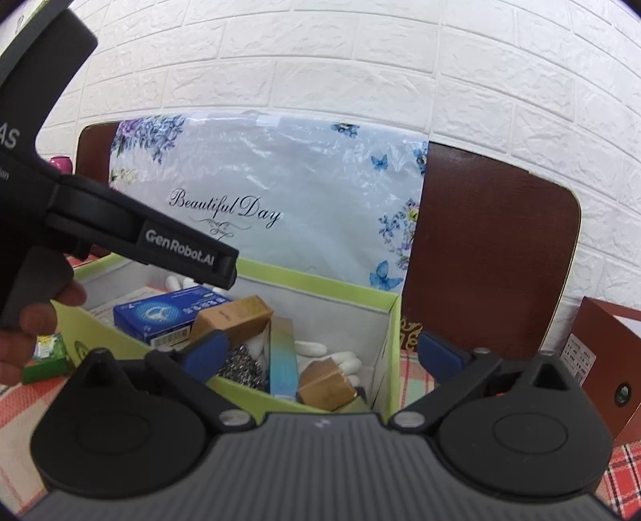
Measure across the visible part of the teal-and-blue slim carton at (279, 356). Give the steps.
Actual size ≈ 2.2 cm
Endpoints: (268, 356), (296, 358)
Apparent size = √((296 − 268)² + (358 − 356)²) = 28 px
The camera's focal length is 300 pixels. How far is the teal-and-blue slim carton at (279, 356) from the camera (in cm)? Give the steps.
Depth = focal length × actual size ÷ apparent size = 300 × 2.2 ÷ 28 = 23.6 cm
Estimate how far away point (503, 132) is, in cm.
28.1
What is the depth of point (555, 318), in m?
0.308
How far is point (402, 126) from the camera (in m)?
0.311
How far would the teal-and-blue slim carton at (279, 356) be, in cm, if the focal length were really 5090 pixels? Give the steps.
Depth = focal length × actual size ÷ apparent size = 5090 × 2.2 ÷ 28 = 399.9 cm
